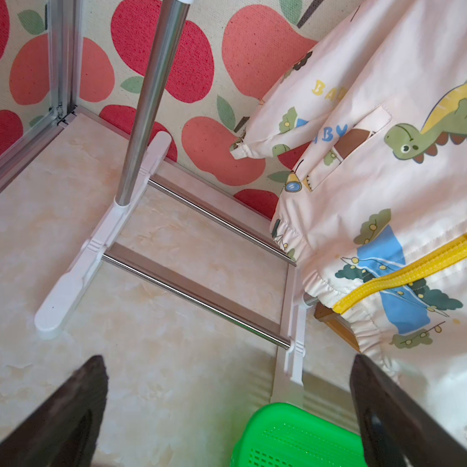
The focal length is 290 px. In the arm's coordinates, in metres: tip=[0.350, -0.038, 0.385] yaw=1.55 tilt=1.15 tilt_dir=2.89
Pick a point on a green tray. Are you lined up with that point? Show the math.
Green tray: pixel (288, 437)
Where the gripper would land if lowered vertically: (98, 410)
Error right in the image ≈ 0.241 m
Error up in the image ≈ -0.027 m
Image right, in the arm's axes = (cos(yaw), sin(yaw)) = (cos(1.55), sin(1.55)) = (0.021, 1.000)
Image up, in the arm's axes = (-sin(yaw), cos(yaw)) = (-1.000, 0.021)
Move = error right × image right + error up × image up = 0.241 × (0.021, 1.000) + (-0.027) × (-1.000, 0.021) = (0.032, 0.240) m
Target = tip + move = (0.350, -0.038) + (0.032, 0.240) = (0.382, 0.202) m
Length of the move = √(0.032² + 0.240²) = 0.242 m
Lined up (within 0.02 m)? 0.242 ≥ 0.02, so no
